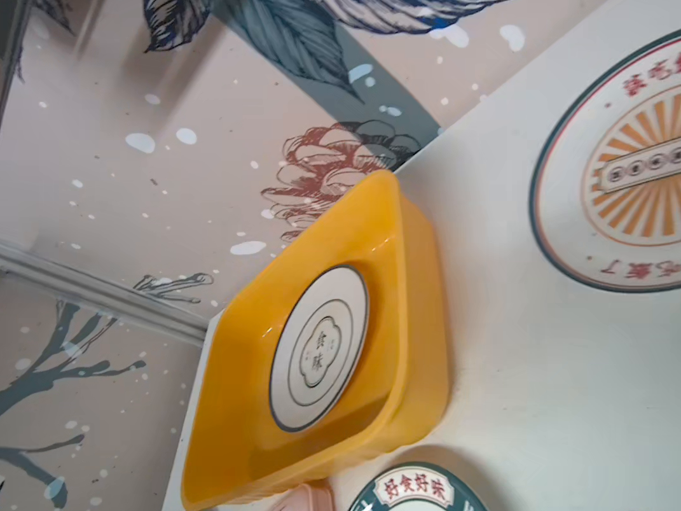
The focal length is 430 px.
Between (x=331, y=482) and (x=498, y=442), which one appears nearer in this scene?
(x=498, y=442)

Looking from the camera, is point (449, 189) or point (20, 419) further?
point (20, 419)

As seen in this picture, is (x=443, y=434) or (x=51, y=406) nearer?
(x=443, y=434)

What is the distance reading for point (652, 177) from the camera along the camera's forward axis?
0.846 feet

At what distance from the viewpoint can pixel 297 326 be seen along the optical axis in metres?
0.539

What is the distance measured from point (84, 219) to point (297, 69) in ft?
1.387

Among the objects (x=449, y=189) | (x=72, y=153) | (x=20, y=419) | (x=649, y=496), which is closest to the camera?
(x=649, y=496)

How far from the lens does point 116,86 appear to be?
0.534 metres

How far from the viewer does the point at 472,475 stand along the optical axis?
279mm

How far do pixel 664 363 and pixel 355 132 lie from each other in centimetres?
40.5

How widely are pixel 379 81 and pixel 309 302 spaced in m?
0.251

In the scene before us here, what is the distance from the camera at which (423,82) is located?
0.470m

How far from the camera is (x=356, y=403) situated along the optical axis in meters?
0.404

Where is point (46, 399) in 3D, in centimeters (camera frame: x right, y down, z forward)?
(-45.2, 21.5, 73.2)

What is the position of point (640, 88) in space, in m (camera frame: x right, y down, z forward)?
(0.217, -0.113, 0.289)

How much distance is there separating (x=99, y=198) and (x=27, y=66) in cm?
18.4

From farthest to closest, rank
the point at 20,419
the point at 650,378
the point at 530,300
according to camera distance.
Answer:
the point at 20,419 → the point at 530,300 → the point at 650,378

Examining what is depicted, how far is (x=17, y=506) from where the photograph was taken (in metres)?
0.658

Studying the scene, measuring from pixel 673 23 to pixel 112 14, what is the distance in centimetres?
49.9

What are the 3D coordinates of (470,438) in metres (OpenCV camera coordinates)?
(0.095, 0.125, 0.293)

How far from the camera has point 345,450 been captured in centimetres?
29.2

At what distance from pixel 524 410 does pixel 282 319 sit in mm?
380

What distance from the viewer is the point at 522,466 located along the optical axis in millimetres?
253
